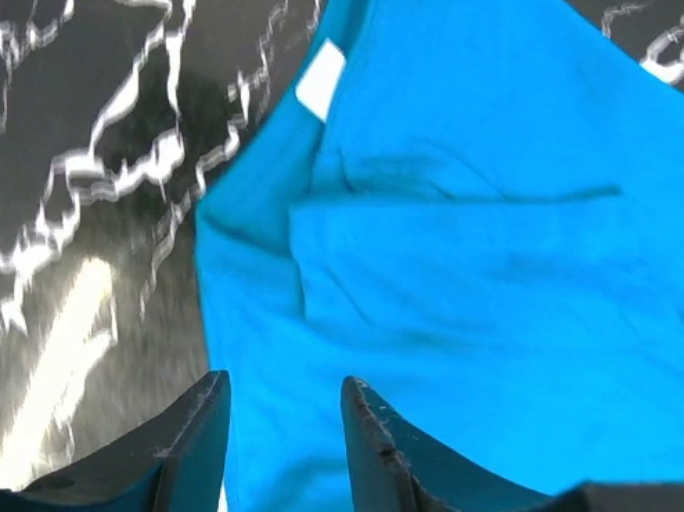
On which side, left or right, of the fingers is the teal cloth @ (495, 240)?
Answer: right
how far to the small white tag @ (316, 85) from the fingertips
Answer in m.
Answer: 0.146
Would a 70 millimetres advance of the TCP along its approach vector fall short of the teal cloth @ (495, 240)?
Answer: yes
